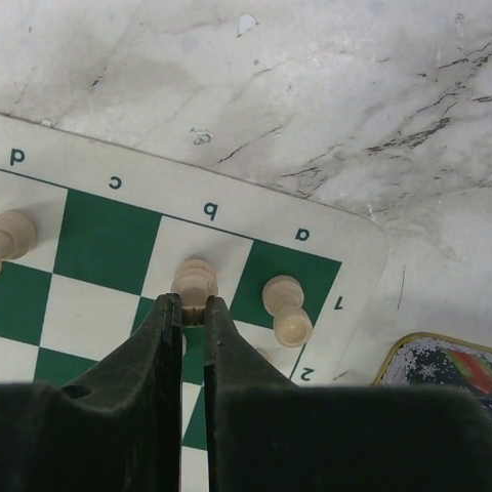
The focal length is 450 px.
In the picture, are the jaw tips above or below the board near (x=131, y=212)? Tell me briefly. The jaw tips appear below the board near (x=131, y=212) in the picture.
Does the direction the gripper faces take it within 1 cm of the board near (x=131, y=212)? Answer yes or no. no
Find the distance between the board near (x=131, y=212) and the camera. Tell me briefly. From where the picture was taken, the board near (x=131, y=212) is about 17.2 cm away.
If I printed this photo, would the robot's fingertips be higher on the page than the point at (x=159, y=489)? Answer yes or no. Yes.
